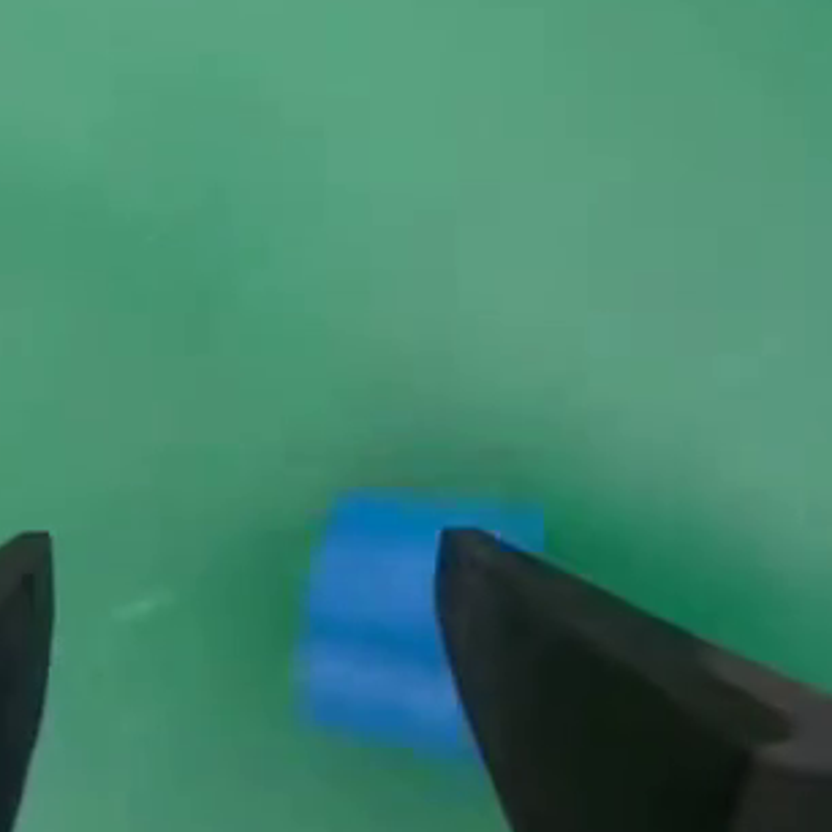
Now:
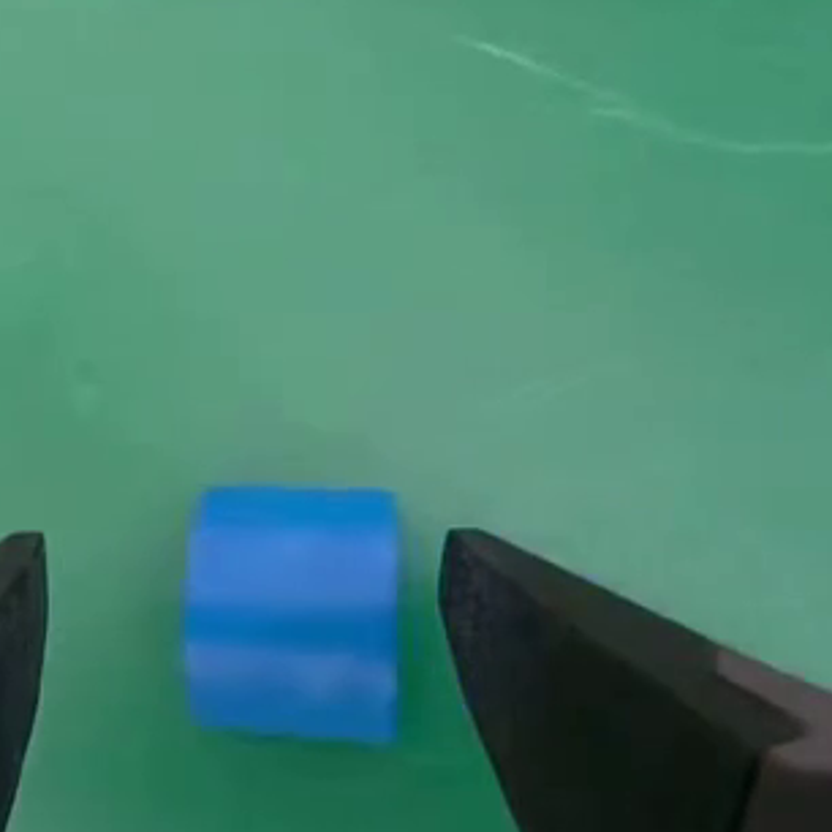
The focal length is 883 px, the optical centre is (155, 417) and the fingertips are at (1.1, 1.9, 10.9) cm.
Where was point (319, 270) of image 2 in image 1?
[511, 218]
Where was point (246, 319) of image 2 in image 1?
[428, 274]
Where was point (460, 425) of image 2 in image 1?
[668, 390]
